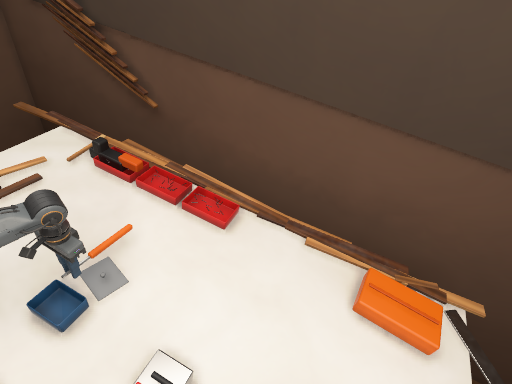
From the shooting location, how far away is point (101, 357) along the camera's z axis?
845mm

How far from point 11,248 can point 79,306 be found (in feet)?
1.278

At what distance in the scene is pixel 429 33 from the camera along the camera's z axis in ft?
3.054

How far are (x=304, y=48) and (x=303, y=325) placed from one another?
3.267 feet

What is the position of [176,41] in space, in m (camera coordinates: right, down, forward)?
(-0.355, -0.673, 1.332)

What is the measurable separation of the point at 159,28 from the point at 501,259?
178.2 centimetres

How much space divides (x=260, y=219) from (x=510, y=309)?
121.8 centimetres

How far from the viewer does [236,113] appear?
55.90 inches

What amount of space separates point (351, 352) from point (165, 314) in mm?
617

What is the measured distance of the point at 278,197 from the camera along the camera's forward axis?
160.1 centimetres

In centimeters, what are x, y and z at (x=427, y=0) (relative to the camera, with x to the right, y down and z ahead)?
(51.2, -57.2, 89.0)

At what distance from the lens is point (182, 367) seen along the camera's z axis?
0.815 m

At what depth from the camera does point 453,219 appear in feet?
4.084

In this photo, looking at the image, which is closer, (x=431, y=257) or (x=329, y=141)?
(x=329, y=141)

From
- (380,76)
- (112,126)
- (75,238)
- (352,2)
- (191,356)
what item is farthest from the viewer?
(112,126)

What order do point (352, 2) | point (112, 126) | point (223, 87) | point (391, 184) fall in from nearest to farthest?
point (352, 2) < point (391, 184) < point (223, 87) < point (112, 126)

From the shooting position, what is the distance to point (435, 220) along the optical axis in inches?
50.48

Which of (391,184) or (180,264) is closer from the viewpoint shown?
(180,264)

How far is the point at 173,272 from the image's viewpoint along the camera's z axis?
3.536ft

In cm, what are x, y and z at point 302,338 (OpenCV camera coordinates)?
(15.3, 48.1, 97.8)

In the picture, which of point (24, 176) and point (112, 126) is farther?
point (112, 126)

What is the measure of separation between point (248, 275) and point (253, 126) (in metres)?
0.694

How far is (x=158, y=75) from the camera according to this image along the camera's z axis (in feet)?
4.908
